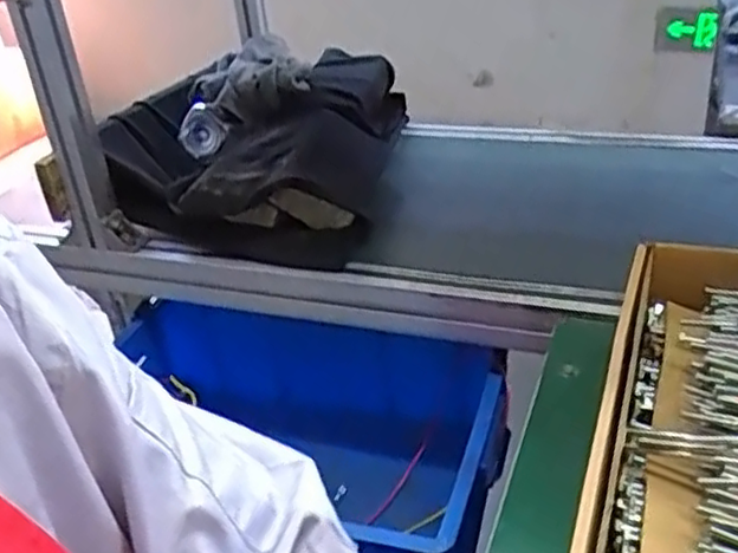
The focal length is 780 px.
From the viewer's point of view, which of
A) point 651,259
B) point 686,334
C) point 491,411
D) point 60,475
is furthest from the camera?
point 491,411

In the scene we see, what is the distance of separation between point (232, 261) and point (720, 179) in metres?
0.637

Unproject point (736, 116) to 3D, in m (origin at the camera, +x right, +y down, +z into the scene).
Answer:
(0.553, -0.242, 1.177)

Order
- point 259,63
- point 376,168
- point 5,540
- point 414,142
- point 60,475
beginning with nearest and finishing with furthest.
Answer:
point 5,540 < point 60,475 < point 376,168 < point 259,63 < point 414,142

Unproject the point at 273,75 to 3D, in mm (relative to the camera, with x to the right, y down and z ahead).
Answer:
(-133, -282, 1093)

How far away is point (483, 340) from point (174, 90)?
0.587 meters

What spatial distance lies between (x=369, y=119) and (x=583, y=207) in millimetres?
314

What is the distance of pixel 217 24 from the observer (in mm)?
1273

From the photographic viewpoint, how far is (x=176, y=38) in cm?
133.9

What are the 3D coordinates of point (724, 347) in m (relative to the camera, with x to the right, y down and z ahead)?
(0.251, 0.050, 0.550)

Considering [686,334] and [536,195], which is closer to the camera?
[686,334]

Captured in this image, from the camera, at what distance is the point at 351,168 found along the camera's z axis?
3.324 ft

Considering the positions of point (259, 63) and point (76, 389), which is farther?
point (259, 63)

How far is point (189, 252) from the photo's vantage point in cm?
92.5

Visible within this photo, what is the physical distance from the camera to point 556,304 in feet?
2.546

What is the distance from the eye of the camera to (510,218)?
1.058m

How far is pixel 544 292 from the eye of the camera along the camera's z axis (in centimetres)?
78.3

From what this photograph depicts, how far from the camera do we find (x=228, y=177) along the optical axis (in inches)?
36.30

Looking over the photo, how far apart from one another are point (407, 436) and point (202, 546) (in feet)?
2.639

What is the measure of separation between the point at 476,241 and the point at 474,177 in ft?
0.431

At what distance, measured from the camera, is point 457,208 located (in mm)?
1114

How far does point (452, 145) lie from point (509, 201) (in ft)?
0.713

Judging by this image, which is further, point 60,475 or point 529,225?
point 529,225
